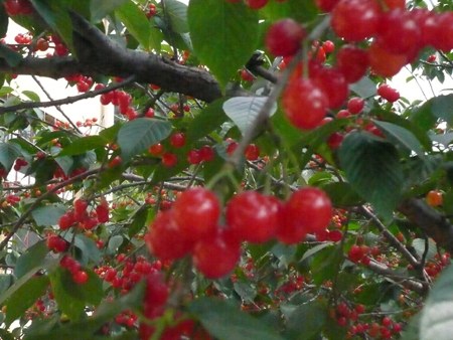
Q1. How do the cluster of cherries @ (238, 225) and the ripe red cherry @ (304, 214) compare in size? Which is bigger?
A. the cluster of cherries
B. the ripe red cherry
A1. A.

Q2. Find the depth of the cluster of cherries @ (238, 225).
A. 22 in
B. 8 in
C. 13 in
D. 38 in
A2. C.

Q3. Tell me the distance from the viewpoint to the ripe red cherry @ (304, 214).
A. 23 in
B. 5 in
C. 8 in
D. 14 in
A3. D.

